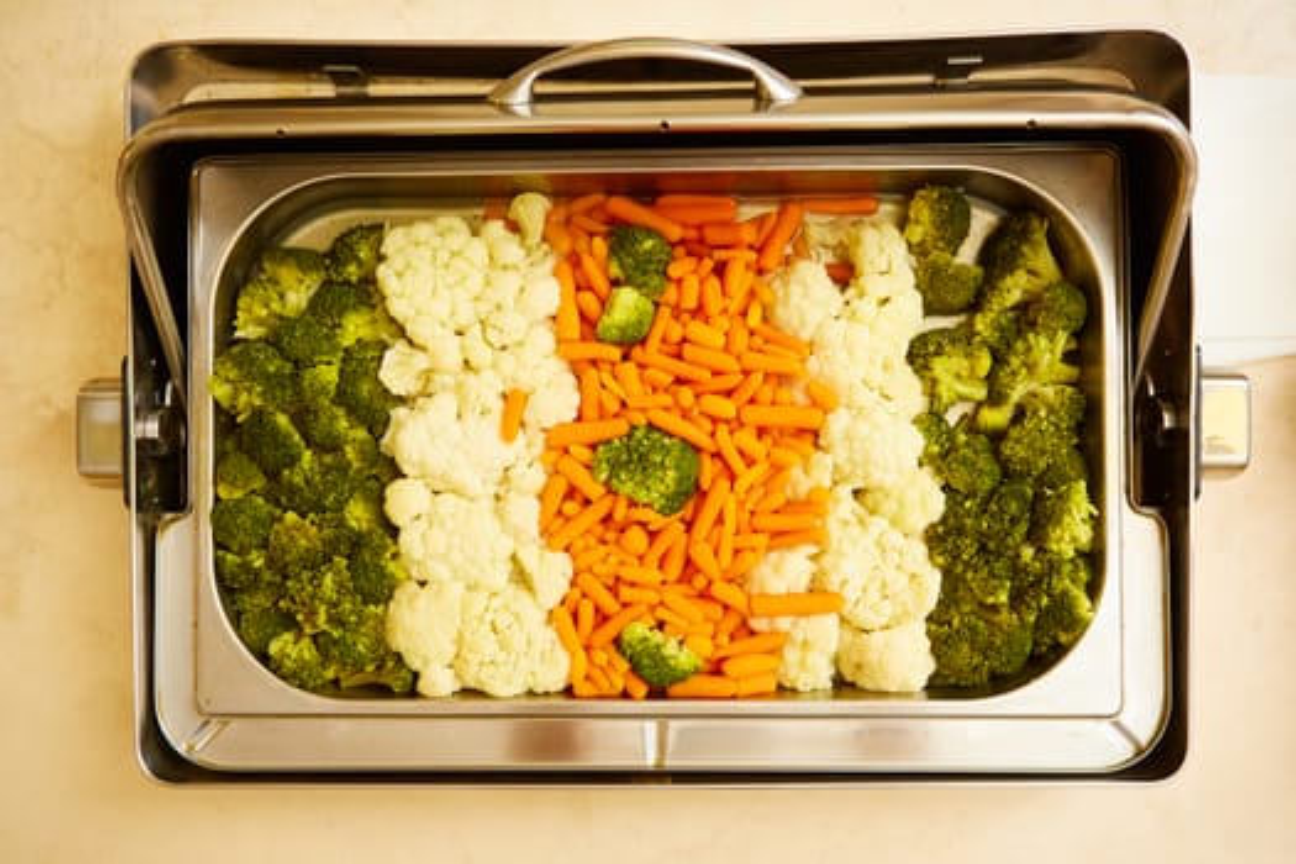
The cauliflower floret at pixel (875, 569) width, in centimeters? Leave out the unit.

5.4

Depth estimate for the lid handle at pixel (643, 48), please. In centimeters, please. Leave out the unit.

74.6

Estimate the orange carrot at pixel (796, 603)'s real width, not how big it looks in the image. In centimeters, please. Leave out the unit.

1.1

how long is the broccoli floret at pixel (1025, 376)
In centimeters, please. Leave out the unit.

7.4

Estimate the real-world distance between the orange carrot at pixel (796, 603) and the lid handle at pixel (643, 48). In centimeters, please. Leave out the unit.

32.1

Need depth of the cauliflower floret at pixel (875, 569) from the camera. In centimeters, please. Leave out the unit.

85.1

